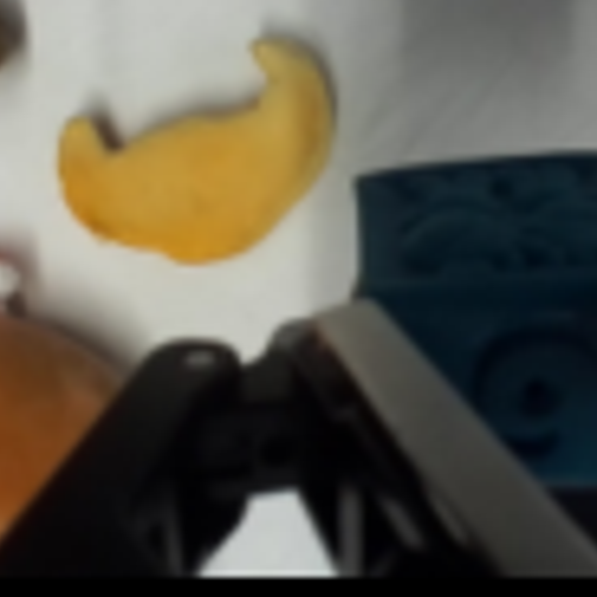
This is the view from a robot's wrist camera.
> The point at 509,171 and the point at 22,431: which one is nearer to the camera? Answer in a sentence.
The point at 509,171 is in front.
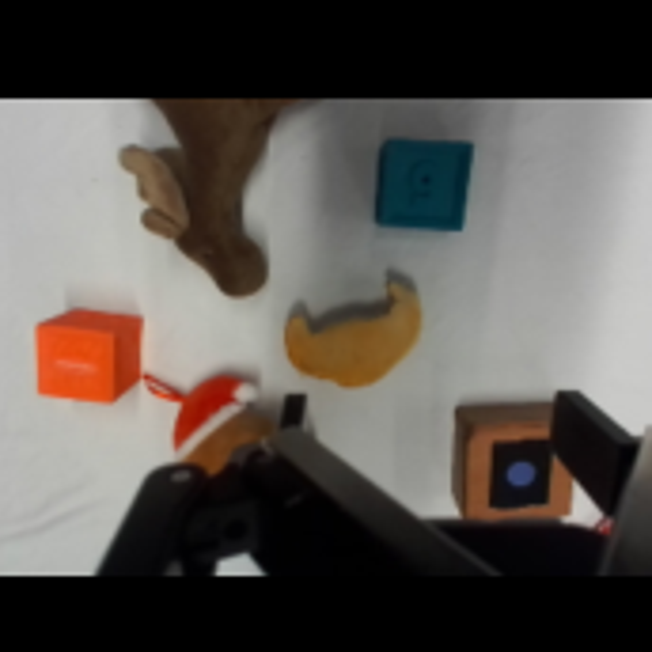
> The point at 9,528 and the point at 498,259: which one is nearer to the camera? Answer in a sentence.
The point at 498,259 is in front.
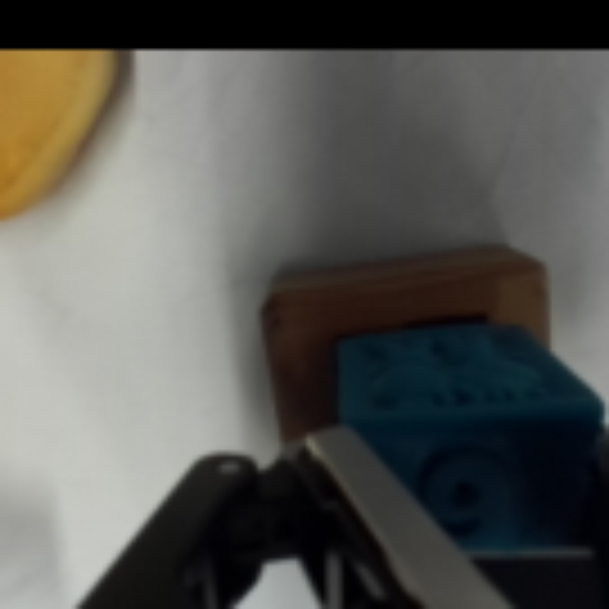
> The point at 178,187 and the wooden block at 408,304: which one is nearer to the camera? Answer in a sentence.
The wooden block at 408,304 is in front.
